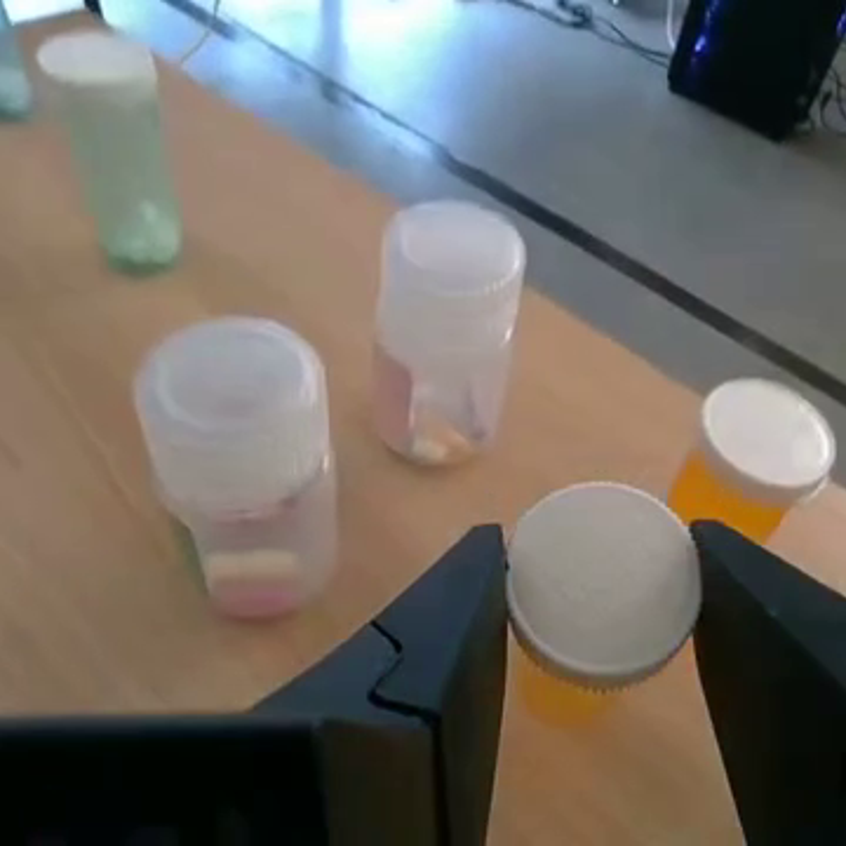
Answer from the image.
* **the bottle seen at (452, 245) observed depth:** 7 in
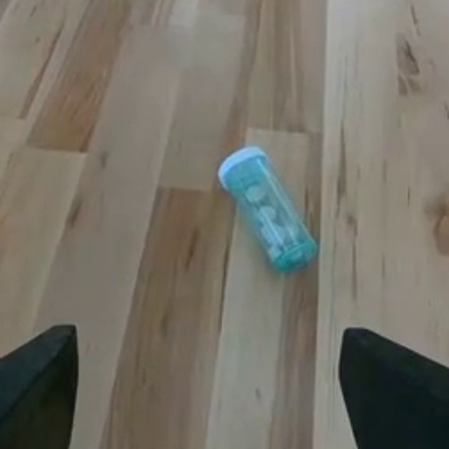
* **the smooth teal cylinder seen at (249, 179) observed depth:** 12 in
